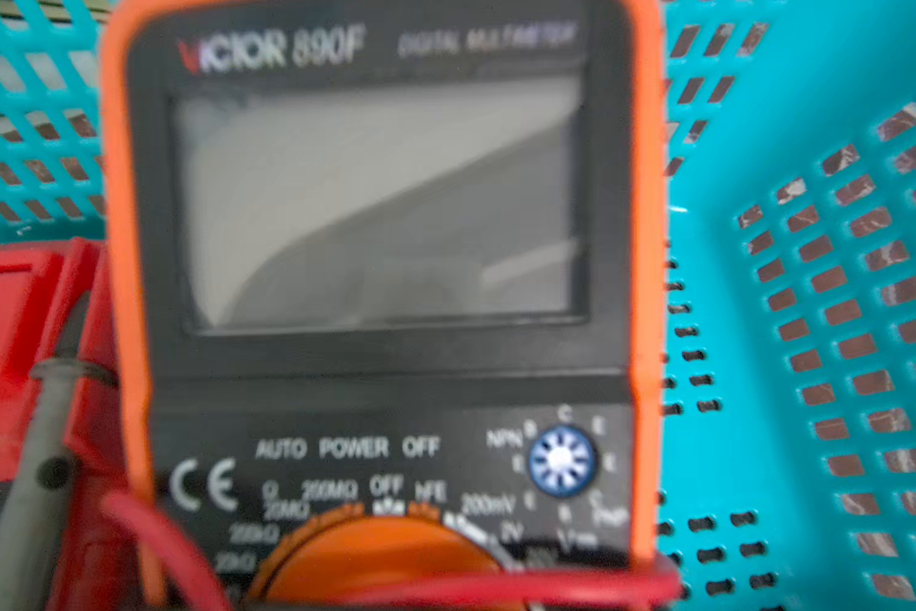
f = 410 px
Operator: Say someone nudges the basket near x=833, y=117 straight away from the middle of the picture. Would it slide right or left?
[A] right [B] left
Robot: [A]
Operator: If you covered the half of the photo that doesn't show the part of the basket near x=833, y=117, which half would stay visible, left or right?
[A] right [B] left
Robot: [A]
